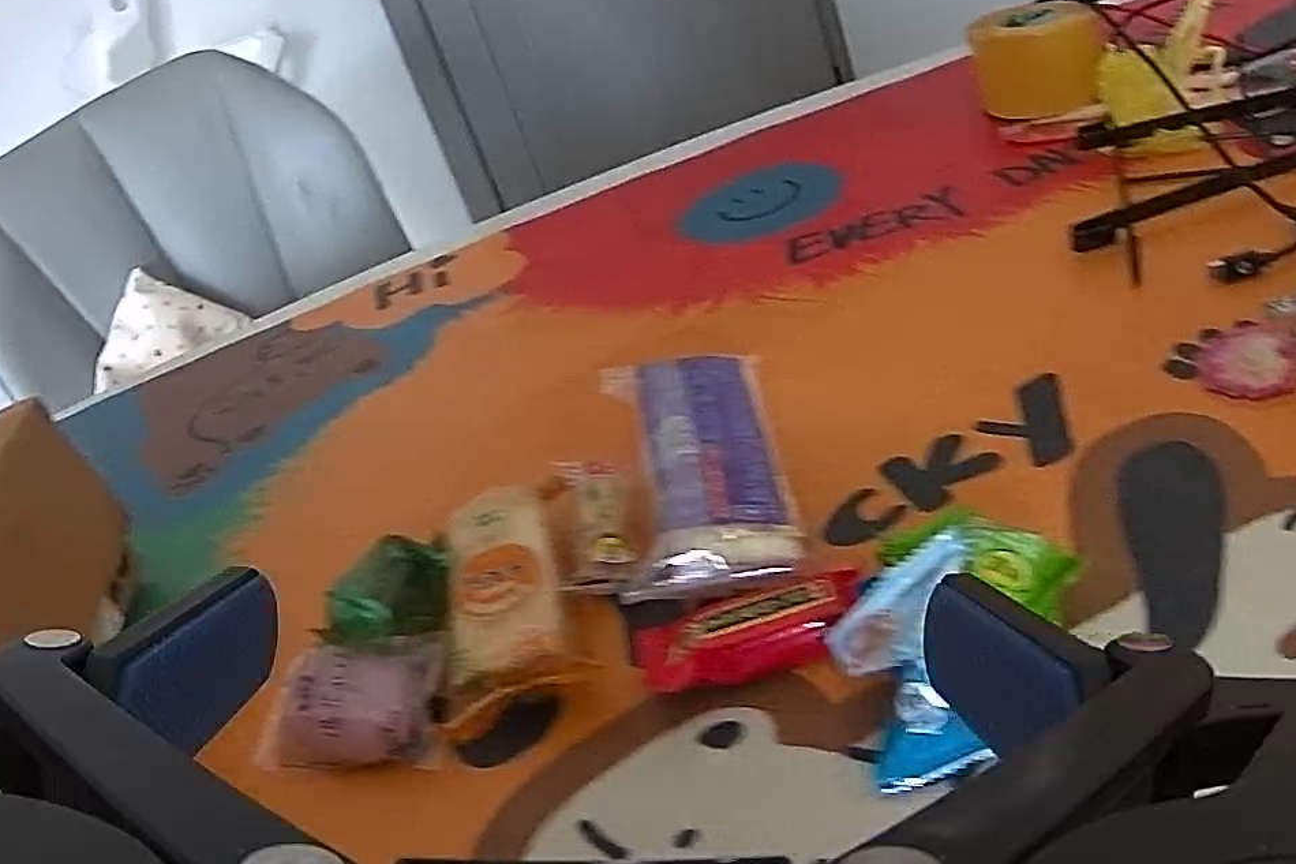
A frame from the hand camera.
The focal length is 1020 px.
narrower than 3 centimetres, the green snack at (394, 594)?

no

Check which of the blue packet at (924, 743) and the green snack at (394, 594) is farther from the camera.

the green snack

Depth of the grey armchair from the viewer? Roughly is fine.

roughly 106 centimetres

I'd like to know the distance between the grey armchair at (205, 175) and the blue packet at (924, 743). Roughly is fine.

roughly 101 centimetres

